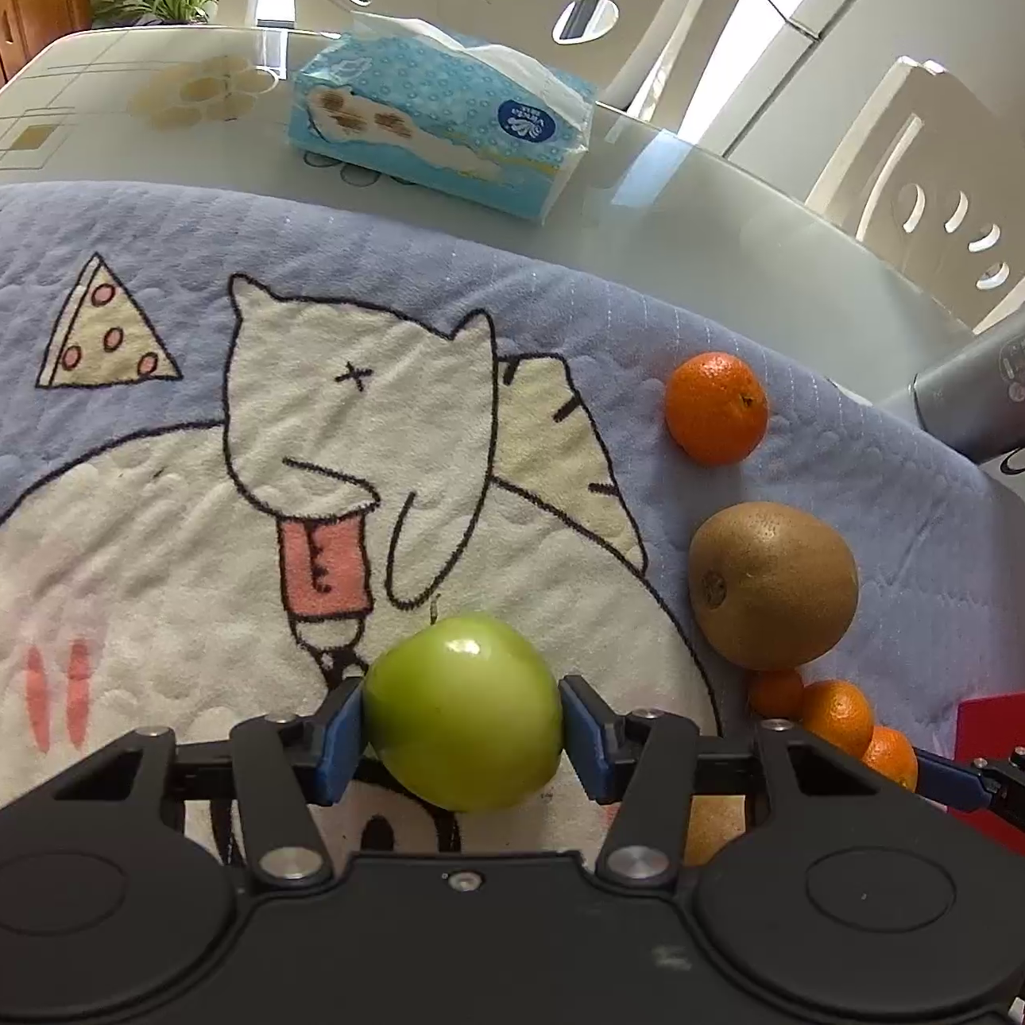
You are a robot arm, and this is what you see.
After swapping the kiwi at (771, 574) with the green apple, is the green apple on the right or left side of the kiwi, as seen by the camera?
Right.
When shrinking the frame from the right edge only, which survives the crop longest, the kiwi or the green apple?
The green apple.
